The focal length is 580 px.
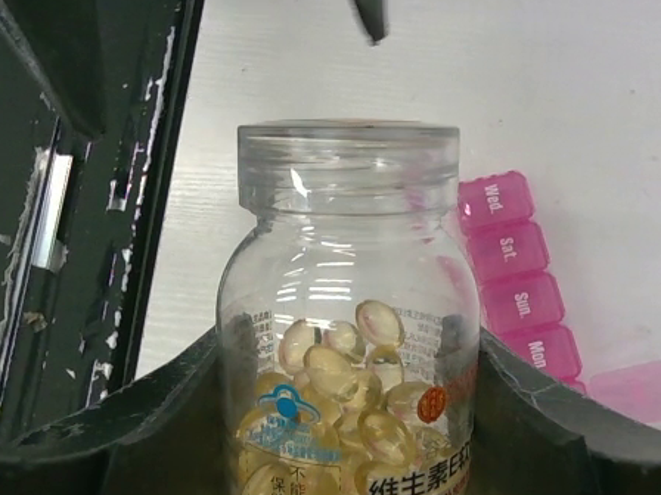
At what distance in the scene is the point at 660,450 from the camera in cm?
6.1

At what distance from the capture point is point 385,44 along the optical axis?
355 millimetres

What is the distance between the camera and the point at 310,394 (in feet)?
0.296

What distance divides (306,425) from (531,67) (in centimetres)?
31.3

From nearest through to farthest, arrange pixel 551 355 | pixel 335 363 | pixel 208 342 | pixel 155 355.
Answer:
1. pixel 335 363
2. pixel 208 342
3. pixel 551 355
4. pixel 155 355

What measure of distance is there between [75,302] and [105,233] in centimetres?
4.3

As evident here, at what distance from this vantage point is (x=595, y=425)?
0.077 m

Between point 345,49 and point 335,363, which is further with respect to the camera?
point 345,49

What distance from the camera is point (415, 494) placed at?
94 millimetres

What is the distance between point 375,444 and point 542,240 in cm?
23.3

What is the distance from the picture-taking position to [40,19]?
16.3cm

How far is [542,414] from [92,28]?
0.175 m

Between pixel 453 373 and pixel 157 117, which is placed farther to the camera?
pixel 157 117

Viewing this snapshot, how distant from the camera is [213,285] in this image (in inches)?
13.04

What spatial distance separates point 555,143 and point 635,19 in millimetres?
97

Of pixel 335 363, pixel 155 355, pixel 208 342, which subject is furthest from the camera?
pixel 155 355

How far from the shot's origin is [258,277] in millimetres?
96

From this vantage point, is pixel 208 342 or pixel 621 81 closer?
pixel 208 342

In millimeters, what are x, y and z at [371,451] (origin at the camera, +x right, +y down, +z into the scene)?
(7, 33, 91)

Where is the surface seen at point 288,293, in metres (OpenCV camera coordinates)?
(-0.007, 0.007, 0.093)

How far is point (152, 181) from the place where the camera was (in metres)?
0.348

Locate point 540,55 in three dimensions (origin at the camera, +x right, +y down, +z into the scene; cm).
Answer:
(12.7, -11.7, 34.4)

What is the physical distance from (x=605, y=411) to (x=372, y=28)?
10.6 centimetres
